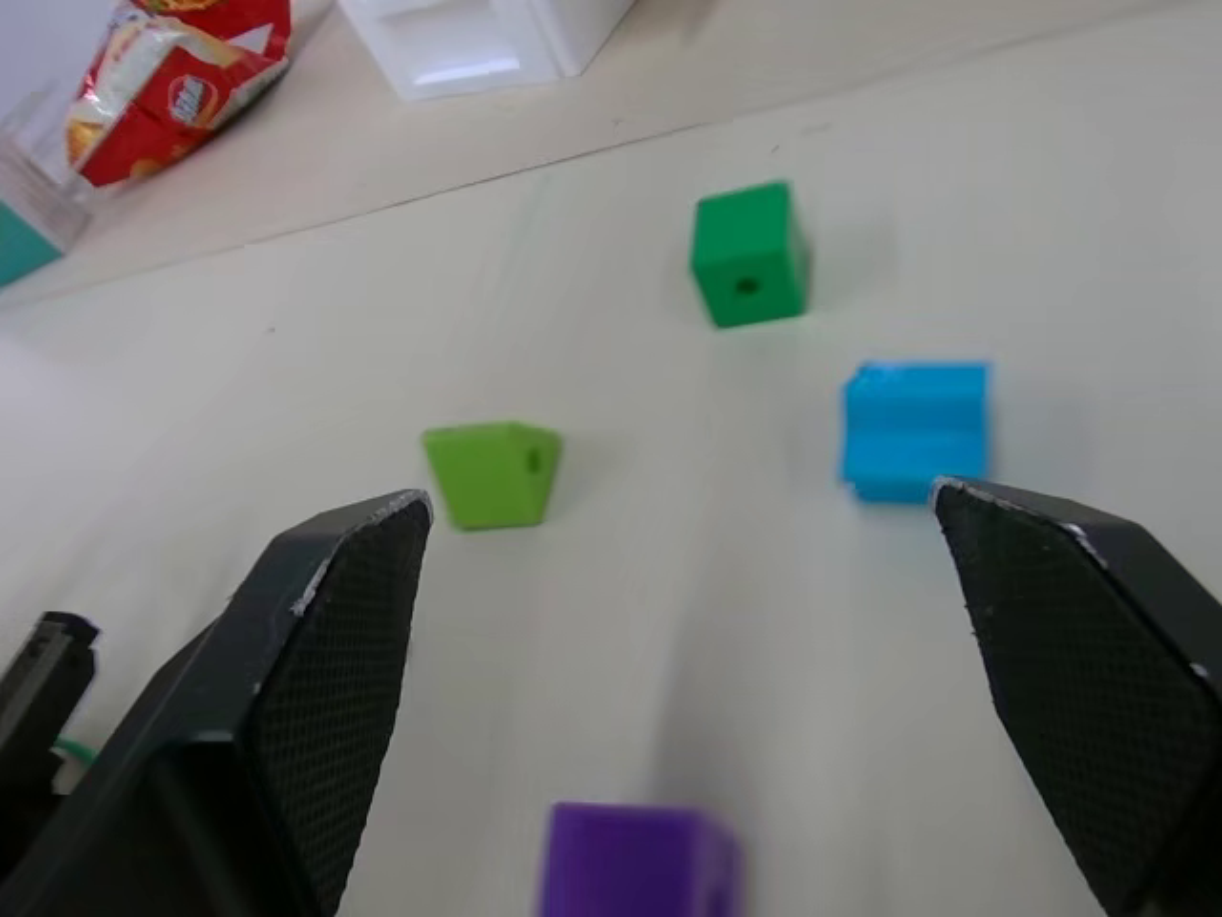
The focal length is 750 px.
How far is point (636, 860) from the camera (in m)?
0.13
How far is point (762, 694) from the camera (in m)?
0.16
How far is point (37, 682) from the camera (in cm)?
19.1
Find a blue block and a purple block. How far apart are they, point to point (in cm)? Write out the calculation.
Blue block: pixel (913, 415), depth ≈ 16.0 cm
Purple block: pixel (621, 860), depth ≈ 12.7 cm
Difference in the image plane ≈ 10.0 cm
Depth difference = 16.0 - 12.7 = 3.3 cm
Straight-line distance = √(difference in the image plane² + depth difference²) = √(10.0² + 3.3²) = 10.5 cm
